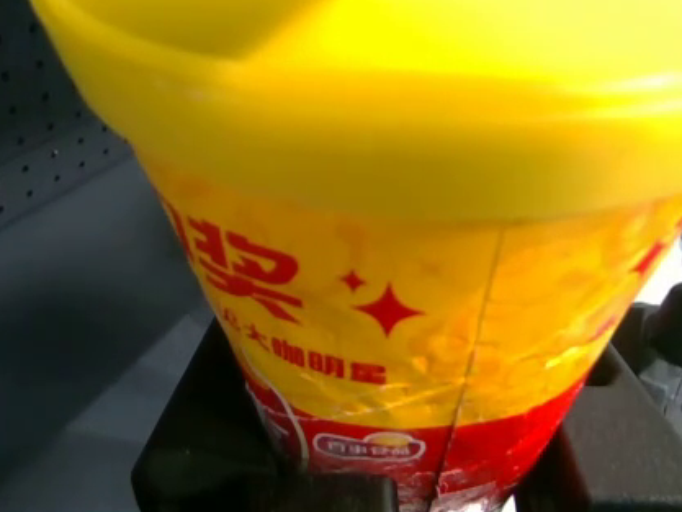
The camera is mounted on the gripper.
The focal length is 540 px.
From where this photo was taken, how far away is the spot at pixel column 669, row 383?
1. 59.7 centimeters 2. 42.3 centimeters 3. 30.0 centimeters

2.

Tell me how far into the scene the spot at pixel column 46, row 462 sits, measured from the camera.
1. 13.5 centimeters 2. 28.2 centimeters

2.

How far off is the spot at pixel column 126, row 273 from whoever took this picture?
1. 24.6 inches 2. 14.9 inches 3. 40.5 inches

2.

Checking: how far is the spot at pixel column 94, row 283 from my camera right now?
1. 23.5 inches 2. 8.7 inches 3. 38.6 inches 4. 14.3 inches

4.

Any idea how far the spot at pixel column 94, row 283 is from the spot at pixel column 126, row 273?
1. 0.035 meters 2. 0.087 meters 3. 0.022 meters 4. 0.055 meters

3.

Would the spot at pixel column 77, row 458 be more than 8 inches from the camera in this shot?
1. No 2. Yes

2.

